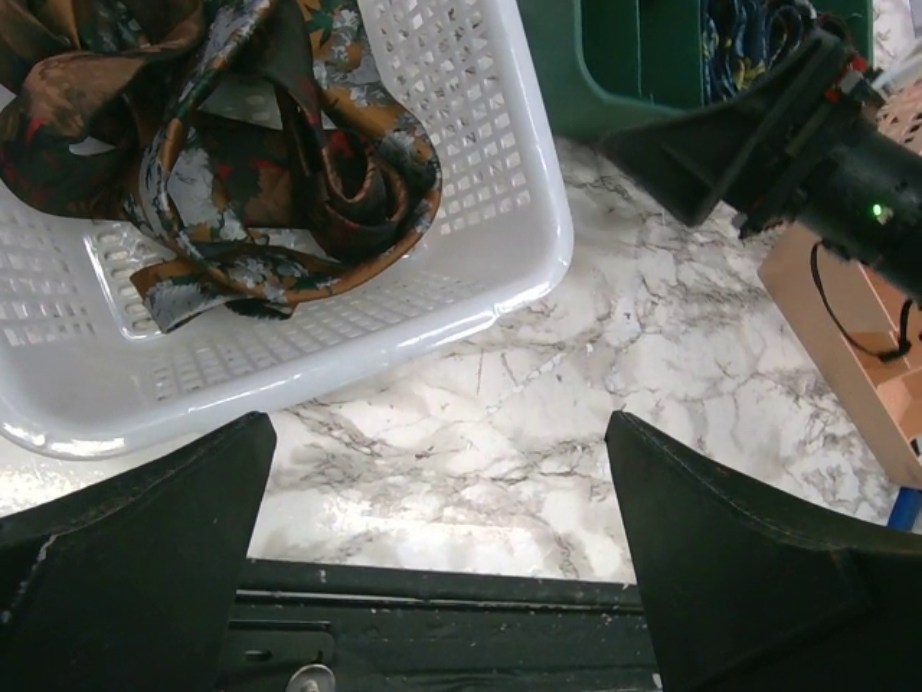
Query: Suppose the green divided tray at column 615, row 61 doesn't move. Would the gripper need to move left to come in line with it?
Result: nope
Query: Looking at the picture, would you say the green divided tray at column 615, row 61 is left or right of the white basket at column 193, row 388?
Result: right
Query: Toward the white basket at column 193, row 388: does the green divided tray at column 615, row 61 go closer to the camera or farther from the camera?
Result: closer
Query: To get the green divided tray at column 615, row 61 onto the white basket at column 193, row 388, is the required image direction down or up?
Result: down
